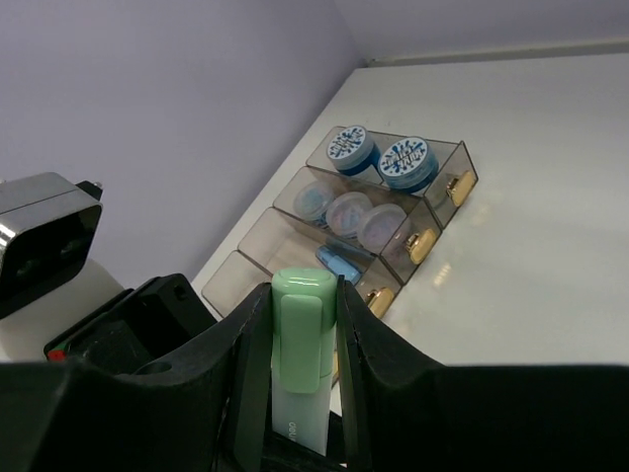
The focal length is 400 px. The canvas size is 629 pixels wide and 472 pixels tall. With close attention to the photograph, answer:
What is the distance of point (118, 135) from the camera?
580 mm

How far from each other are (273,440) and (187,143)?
0.569 meters

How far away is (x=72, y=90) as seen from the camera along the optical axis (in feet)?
1.748

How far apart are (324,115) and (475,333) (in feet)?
1.698

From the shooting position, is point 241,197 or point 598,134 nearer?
point 598,134

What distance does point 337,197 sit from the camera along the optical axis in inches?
20.70

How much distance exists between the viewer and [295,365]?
0.144 meters

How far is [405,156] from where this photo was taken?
0.457 metres

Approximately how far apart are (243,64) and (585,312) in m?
0.596

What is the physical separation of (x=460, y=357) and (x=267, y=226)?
0.319 meters

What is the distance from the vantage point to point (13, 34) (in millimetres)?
484

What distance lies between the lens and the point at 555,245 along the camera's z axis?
0.376m

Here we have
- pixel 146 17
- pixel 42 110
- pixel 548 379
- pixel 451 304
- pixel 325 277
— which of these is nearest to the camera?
pixel 548 379

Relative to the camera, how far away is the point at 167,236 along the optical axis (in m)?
0.664

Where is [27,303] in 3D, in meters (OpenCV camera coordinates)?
(-0.110, 0.026, 0.153)

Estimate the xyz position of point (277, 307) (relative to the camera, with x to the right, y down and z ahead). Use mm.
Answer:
(-13, 24, 137)

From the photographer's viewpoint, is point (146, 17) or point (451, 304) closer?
point (451, 304)

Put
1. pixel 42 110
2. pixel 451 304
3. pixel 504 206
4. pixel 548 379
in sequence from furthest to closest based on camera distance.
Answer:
1. pixel 42 110
2. pixel 504 206
3. pixel 451 304
4. pixel 548 379

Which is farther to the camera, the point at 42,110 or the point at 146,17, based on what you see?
the point at 146,17

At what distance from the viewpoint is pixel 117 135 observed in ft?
1.904

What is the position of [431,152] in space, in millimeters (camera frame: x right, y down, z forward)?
(131, -94, 447)

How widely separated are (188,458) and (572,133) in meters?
0.507

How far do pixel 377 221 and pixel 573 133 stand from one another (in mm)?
238
